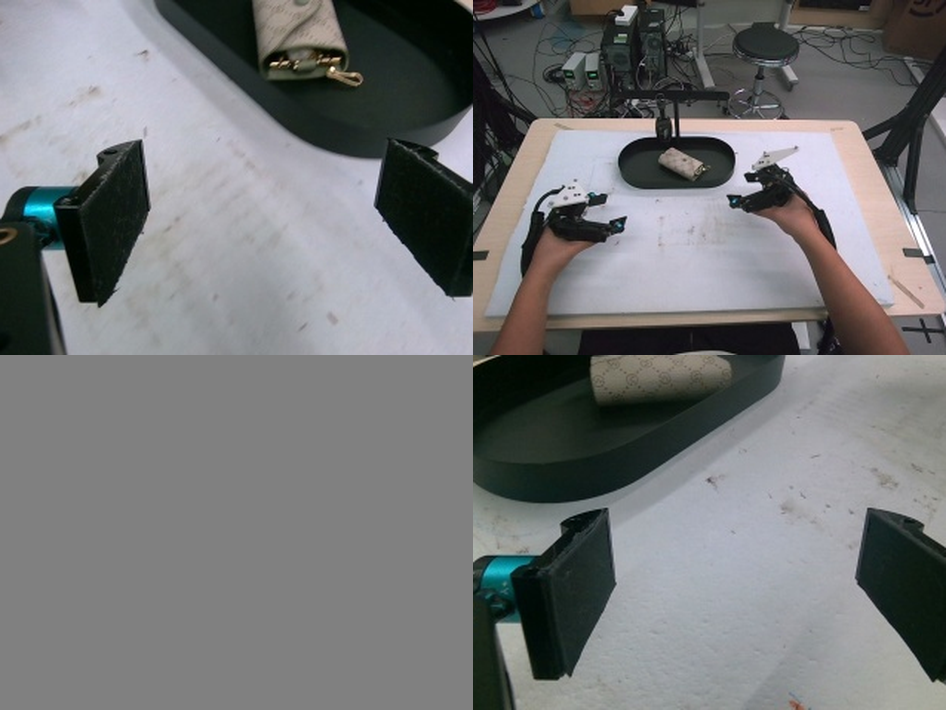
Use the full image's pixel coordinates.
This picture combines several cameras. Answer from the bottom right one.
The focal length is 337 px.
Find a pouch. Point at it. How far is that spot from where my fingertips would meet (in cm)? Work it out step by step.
Where the fingertips would meet: pixel (735, 546), depth: about 11.4 cm
Pouch: pixel (660, 374), depth: about 25.2 cm
Ahead = object depth - fingertip depth = 25.2 - 11.4 = 13.8 cm
Right of the fingertips: about -4.4 cm
Down from the fingertips: about -12.1 cm
Distance = sqrt(ahead^2 + right^2 + down^2) = sqrt(13.8^2 + (-4.4)^2 + (-12.1)^2) = 18.9 cm
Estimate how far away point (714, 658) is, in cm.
14.2
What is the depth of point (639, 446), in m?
0.20
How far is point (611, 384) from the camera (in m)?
0.24
